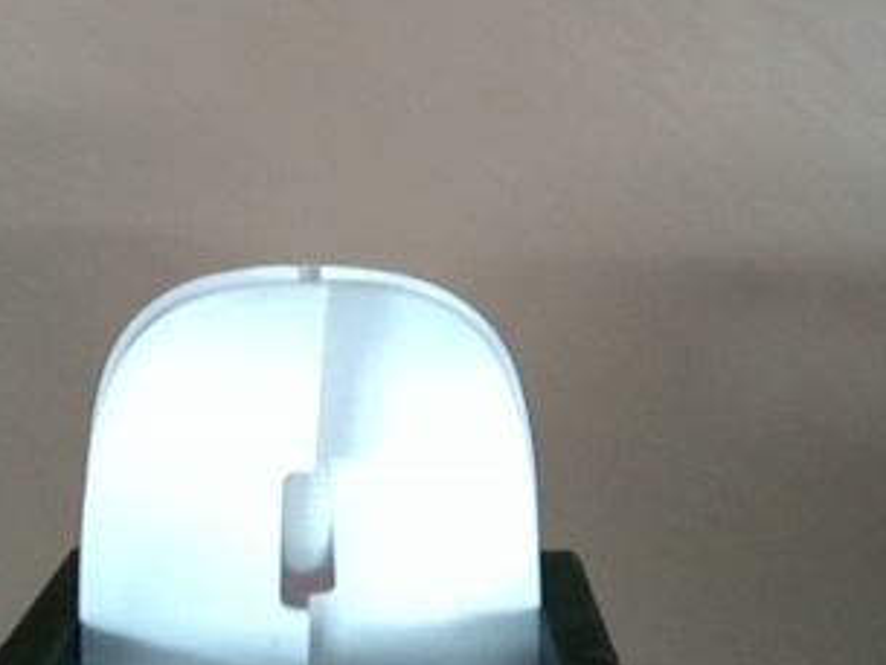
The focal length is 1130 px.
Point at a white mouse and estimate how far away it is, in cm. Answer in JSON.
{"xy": [309, 527], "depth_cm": 12.9}
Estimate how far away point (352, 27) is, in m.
0.25
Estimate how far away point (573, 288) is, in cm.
25.8
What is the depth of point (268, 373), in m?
0.13
